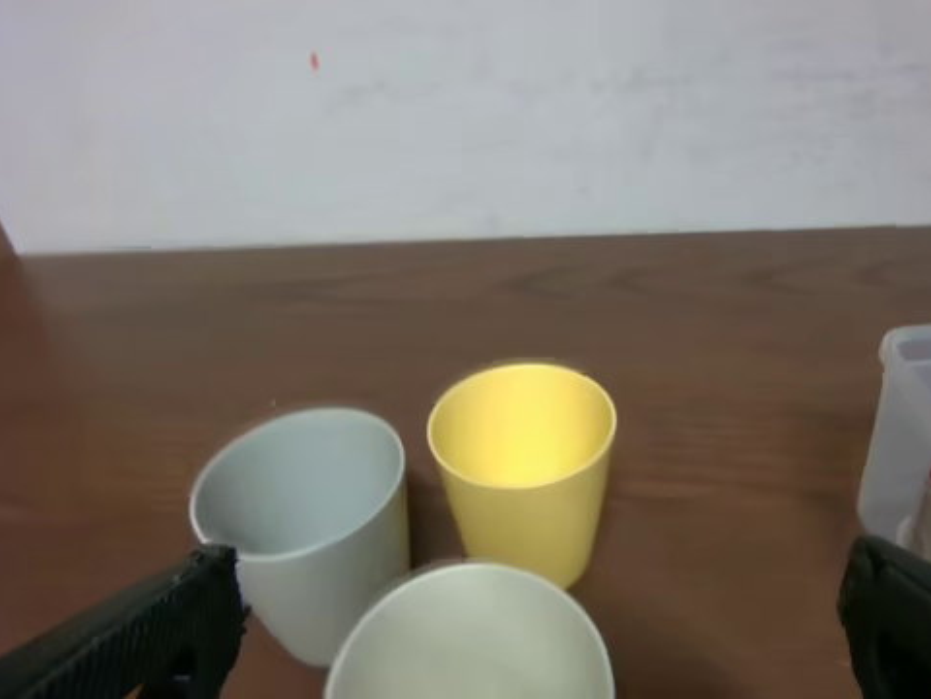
Q1. Based on the wrist camera image, which vertical direction must the end effector shift to point directly at the white cup at x=474, y=632? Answer in a sentence.
A1. To aim directly at the white cup at x=474, y=632, the end effector must shift, in its own camera frame, down.

Q2. Camera-to-white cup at x=474, y=632 range? Answer in a sentence.
A2. Measured from the camera, the white cup at x=474, y=632 is 0.209 metres away.

Q3. How far to the side of the end effector does the white cup at x=474, y=632 lie? Answer in a sentence.
A3. With respect to the gripper tips, the lateral displacement of the white cup at x=474, y=632 is 0.017 metres left.

